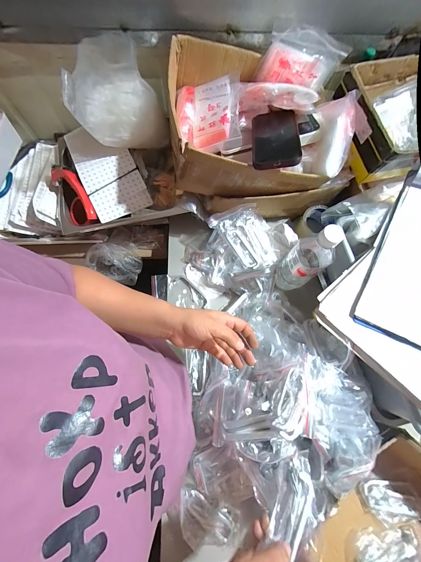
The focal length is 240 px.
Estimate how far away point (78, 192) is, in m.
0.540
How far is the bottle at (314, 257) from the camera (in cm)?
48.2
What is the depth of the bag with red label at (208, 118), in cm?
48.9
